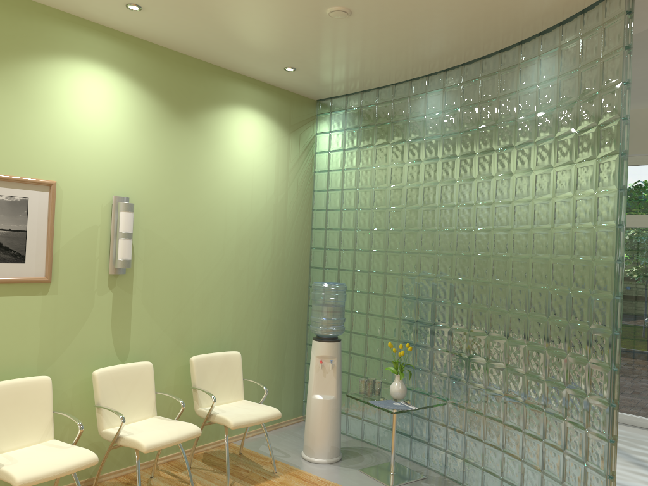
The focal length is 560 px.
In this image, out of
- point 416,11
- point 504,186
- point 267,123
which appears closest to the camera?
point 416,11

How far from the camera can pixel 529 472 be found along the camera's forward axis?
3783mm

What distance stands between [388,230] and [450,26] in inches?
75.8

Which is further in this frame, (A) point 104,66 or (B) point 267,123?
(B) point 267,123

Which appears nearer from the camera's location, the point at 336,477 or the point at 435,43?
the point at 435,43

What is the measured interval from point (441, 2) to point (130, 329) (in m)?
3.20

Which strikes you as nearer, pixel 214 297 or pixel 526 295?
pixel 526 295

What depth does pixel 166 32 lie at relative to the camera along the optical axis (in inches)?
164

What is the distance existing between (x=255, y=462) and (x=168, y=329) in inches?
52.1

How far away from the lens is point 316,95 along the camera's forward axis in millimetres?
5677

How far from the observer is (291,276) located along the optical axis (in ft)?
18.6

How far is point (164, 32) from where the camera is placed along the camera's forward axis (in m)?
4.17

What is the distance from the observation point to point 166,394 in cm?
420

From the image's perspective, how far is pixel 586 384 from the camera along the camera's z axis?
3.31 meters

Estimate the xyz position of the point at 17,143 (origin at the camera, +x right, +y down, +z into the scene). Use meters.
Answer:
(-2.00, -0.65, 3.66)

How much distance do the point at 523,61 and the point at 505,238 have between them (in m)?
1.28

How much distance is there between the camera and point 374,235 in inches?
209

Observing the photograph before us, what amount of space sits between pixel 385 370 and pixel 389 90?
2.59 m

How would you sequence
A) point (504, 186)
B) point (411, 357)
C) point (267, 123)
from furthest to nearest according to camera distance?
point (267, 123), point (411, 357), point (504, 186)

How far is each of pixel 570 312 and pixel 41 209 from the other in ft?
11.5

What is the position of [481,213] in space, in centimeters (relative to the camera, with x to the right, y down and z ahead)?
(122, -23, 434)

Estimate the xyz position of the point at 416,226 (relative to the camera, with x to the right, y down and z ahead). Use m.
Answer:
(0.81, -0.14, 4.92)

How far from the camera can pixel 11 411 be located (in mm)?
3490
